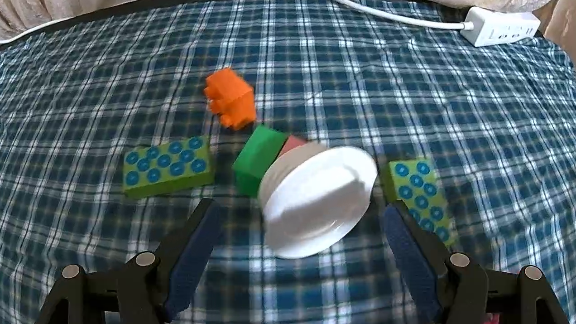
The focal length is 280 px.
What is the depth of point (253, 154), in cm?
15.0
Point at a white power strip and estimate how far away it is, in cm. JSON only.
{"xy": [492, 26], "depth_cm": 27.5}
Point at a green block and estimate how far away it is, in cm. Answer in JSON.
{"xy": [172, 166], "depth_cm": 16.1}
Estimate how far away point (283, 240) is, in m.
0.125
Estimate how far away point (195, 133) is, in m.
0.194
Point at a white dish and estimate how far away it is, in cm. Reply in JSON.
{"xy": [323, 196], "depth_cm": 12.8}
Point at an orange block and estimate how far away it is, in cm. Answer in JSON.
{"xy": [230, 94], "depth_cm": 17.8}
